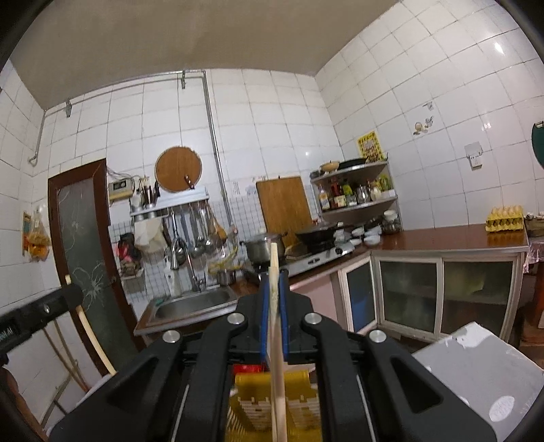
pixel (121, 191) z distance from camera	1.23 meters.
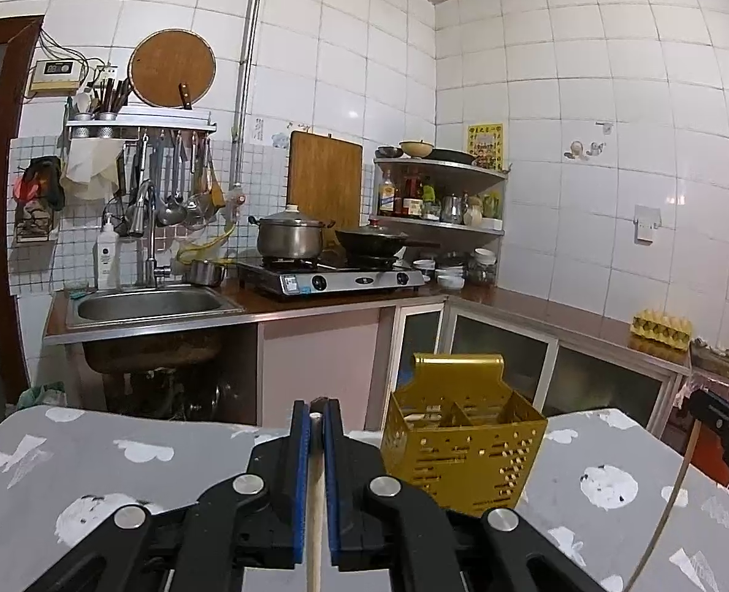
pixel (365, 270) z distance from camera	1.45 meters.
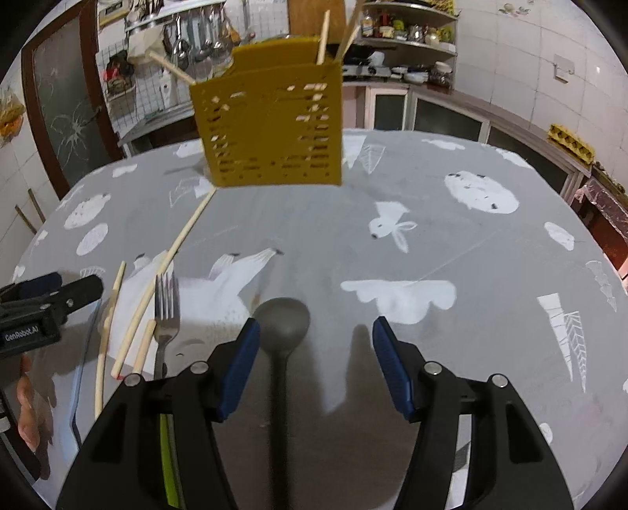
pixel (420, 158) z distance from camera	0.29 meters.
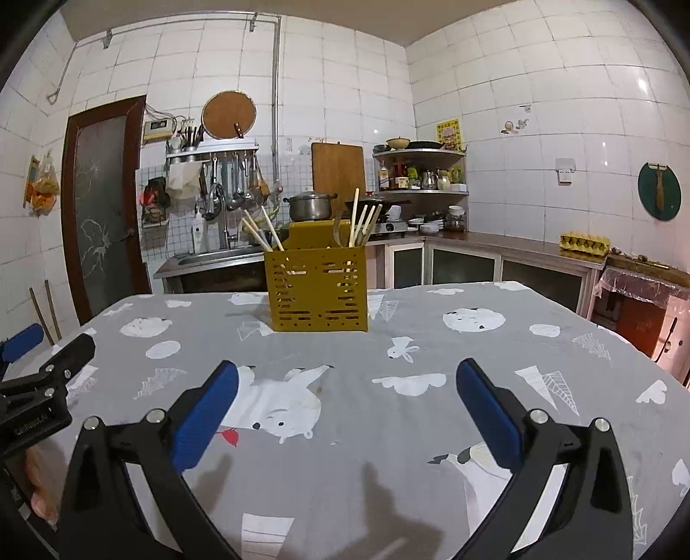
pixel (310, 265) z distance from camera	0.39 meters.
